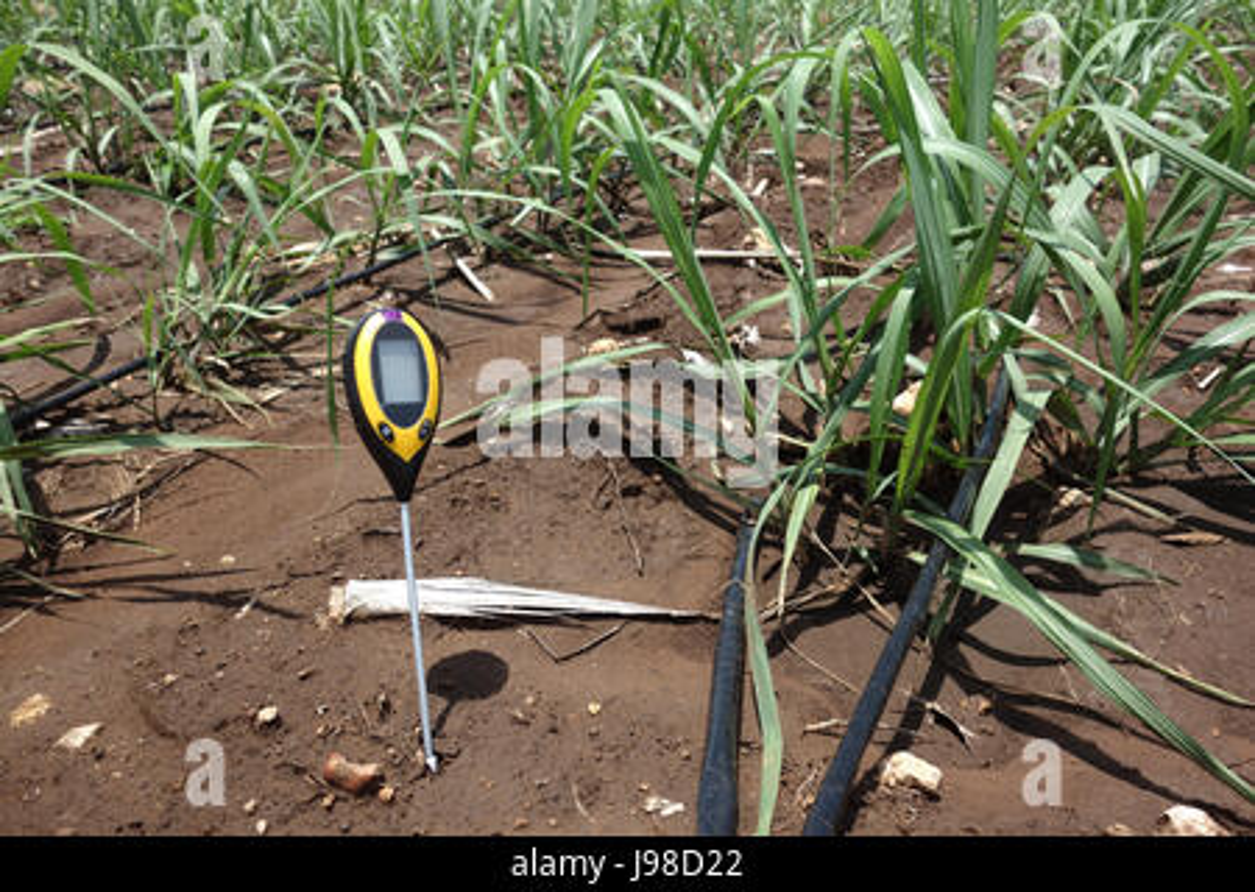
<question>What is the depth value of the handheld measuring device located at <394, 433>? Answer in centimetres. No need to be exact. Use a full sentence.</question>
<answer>Looking through the camera, the handheld measuring device located at <394, 433> is about 72 centimetres away.</answer>
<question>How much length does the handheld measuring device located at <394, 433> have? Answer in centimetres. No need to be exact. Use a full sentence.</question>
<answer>The longest visible dimension of the handheld measuring device located at <394, 433> is 30 centimetres.</answer>
